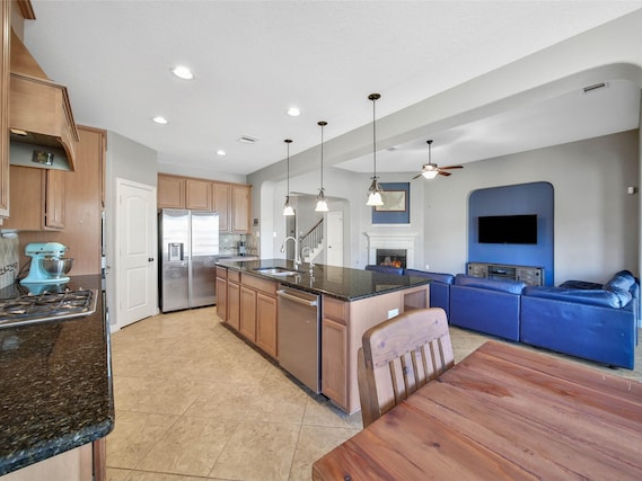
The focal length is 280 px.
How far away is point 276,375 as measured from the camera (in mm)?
2563

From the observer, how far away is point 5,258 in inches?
81.7

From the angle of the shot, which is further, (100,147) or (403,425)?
(100,147)

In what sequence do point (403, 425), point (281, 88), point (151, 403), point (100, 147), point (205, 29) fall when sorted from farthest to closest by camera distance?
point (100, 147) > point (281, 88) > point (151, 403) > point (205, 29) > point (403, 425)

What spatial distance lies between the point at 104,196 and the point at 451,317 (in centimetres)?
464

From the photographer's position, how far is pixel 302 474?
5.03 ft

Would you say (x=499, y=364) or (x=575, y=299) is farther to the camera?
(x=575, y=299)

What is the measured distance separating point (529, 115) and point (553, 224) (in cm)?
256

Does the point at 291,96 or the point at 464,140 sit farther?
the point at 464,140

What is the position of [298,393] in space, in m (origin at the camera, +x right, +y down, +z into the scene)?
(-0.18, 1.25, 2.29)

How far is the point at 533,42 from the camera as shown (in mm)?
1950

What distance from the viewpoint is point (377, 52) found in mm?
2037

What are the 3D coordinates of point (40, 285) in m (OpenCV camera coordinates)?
(-2.10, 0.34, 2.07)

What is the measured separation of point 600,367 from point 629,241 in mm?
2718

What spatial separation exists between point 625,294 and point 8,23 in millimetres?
4628

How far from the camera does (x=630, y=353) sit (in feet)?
8.52

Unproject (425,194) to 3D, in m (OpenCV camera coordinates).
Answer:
(2.47, -1.09, 6.68)

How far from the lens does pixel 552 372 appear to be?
104cm

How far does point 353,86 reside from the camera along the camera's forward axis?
2508 millimetres

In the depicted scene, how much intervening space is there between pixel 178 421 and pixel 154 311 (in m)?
2.88

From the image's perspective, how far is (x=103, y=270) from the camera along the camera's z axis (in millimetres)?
3170

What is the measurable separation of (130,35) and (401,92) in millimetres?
2147

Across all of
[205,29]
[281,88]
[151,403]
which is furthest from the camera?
[281,88]
